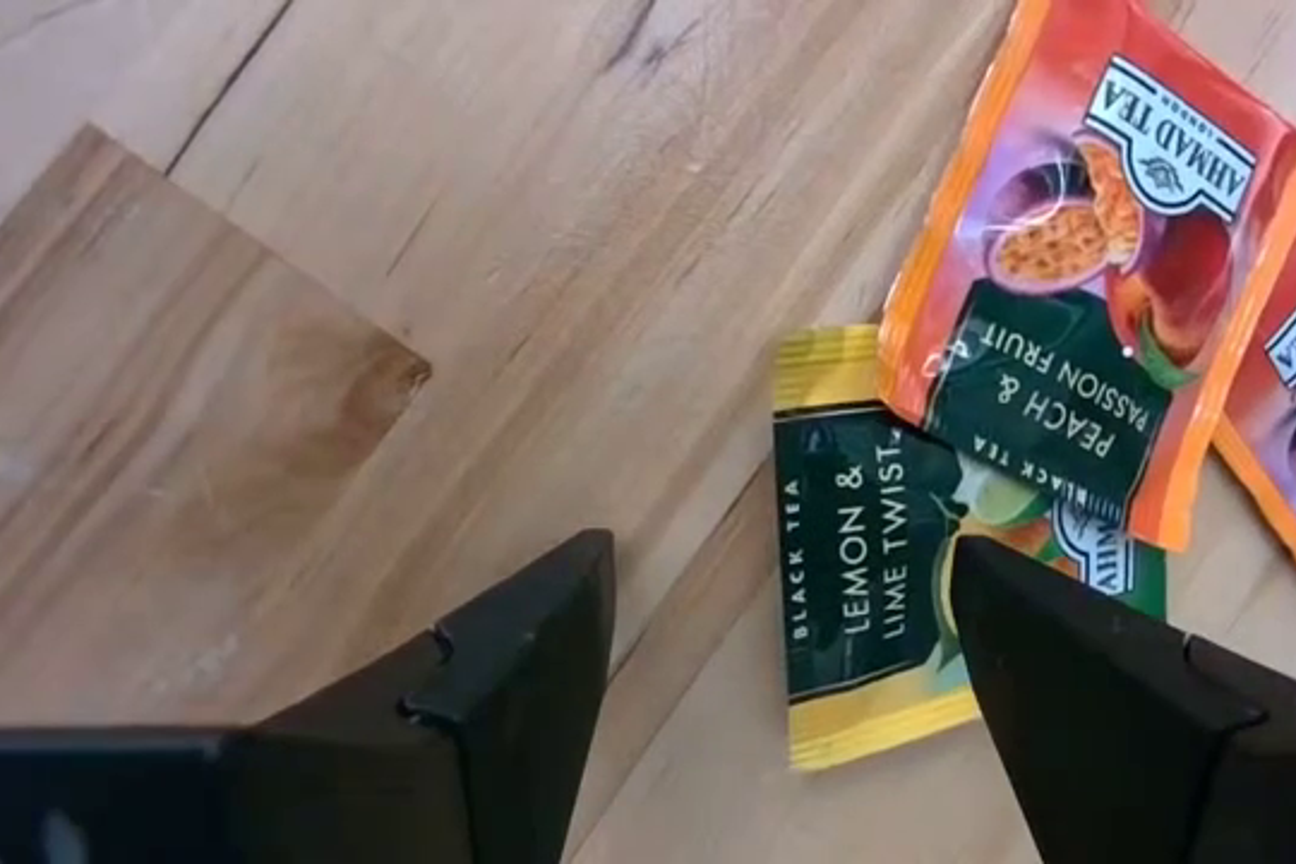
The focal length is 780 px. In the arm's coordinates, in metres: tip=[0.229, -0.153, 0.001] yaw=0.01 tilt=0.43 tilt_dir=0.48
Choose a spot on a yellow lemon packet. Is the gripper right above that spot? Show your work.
Yellow lemon packet: pixel (879, 601)
Going straight down, the gripper lands at: (799, 573)
Offset right in the image ~ 0.013 m
Offset up in the image ~ -0.005 m
Image right, in the arm's axes = (cos(yaw), sin(yaw)) = (cos(0.01), sin(0.01)) = (1.000, 0.010)
Image up, in the arm's axes = (-sin(yaw), cos(yaw)) = (-0.010, 1.000)
Move = offset right * image right + offset up * image up = 0.013 * (1.000, 0.010) + (-0.005) * (-0.010, 1.000) = (0.013, -0.005) m
Goal = tip + move = (0.229, -0.153) + (0.013, -0.005) = (0.242, -0.158) m
Distance to move = sqrt(0.013**2 + (-0.005)**2) = 0.014 m
Lined up (within 0.02 m)? 0.014 < 0.02, so yes
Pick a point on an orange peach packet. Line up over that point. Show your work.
Orange peach packet: pixel (1083, 265)
Going straight down, the gripper lands at: (799, 573)
Offset right in the image ~ 0.044 m
Offset up in the image ~ 0.044 m
Image right, in the arm's axes = (cos(yaw), sin(yaw)) = (cos(0.01), sin(0.01)) = (1.000, 0.010)
Image up, in the arm's axes = (-sin(yaw), cos(yaw)) = (-0.010, 1.000)
Move = offset right * image right + offset up * image up = 0.044 * (1.000, 0.010) + 0.044 * (-0.010, 1.000) = (0.044, 0.044) m
Goal = tip + move = (0.229, -0.153) + (0.044, 0.044) = (0.273, -0.109) m
Distance to move = sqrt(0.044**2 + 0.044**2) = 0.062 m
Lined up to begin with (within 0.02 m)? 0.062 >= 0.02, so no
